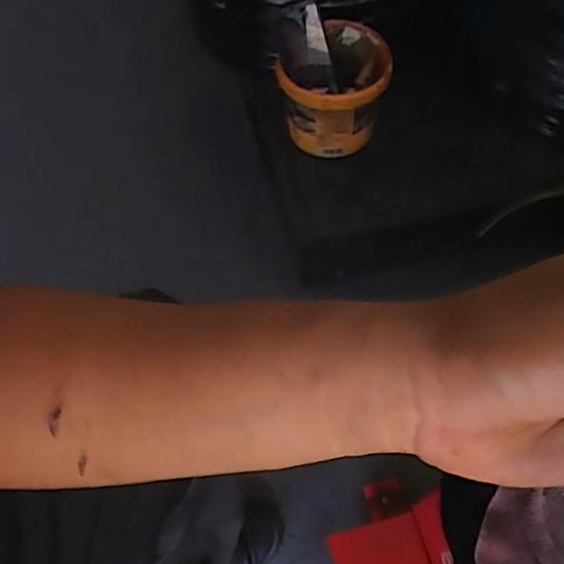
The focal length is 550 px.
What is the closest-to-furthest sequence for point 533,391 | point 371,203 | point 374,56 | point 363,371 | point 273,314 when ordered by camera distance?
point 533,391 → point 363,371 → point 273,314 → point 374,56 → point 371,203

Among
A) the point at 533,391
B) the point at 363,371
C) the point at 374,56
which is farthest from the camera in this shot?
the point at 374,56

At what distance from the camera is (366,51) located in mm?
917

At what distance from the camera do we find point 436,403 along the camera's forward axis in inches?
7.15

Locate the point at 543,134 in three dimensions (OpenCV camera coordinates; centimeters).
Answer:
(48.2, -27.2, 101.2)

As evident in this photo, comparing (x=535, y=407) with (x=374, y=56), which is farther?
(x=374, y=56)

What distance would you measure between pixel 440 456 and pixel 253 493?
0.643 metres

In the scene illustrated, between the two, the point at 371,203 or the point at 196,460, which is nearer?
the point at 196,460

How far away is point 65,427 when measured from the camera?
23.2 cm

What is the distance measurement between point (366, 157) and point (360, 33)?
20.3cm

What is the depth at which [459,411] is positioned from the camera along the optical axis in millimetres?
179

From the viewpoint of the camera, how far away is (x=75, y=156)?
1114mm

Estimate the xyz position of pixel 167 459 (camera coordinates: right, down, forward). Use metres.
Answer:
(-0.049, 0.075, 0.234)

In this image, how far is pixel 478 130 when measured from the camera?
39.01 inches

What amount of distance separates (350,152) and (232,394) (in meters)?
0.808

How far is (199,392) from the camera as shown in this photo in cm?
21.4

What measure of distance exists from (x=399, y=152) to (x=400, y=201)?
0.103m

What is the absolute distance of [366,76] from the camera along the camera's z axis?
0.881 meters

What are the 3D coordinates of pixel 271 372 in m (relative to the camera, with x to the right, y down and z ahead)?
(-0.004, 0.034, 0.205)

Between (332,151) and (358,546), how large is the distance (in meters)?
0.623

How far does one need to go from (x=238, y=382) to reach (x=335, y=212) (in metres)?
0.818

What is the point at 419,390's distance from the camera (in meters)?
0.184

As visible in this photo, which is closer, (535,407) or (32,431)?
(535,407)
